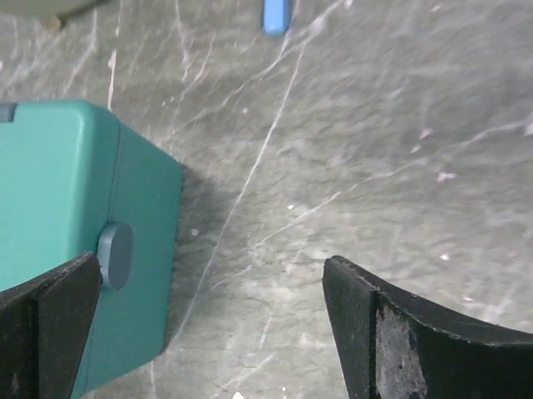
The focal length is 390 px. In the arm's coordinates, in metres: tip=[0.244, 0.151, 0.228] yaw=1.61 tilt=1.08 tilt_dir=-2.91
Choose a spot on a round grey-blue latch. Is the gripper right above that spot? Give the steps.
Round grey-blue latch: pixel (114, 254)
Spot straight below the gripper: (303, 271)
Gap right in the picture ≈ -0.108 m
Gap up in the picture ≈ 0.010 m
Picture right, in the arm's axes = (cos(yaw), sin(yaw)) = (cos(1.61), sin(1.61)) = (-0.039, 0.999)
Picture up, in the arm's axes = (-sin(yaw), cos(yaw)) = (-0.999, -0.039)
Move = gap right × picture right + gap up × picture up = -0.108 × (-0.039, 0.999) + 0.010 × (-0.999, -0.039) = (-0.006, -0.108) m
Target = tip + move = (0.244, 0.151) + (-0.006, -0.108) = (0.238, 0.043) m
Length of the move = √((-0.006)² + (-0.108)²) = 0.108 m
Lined up (within 0.02 m)? 0.108 ≥ 0.02, so no
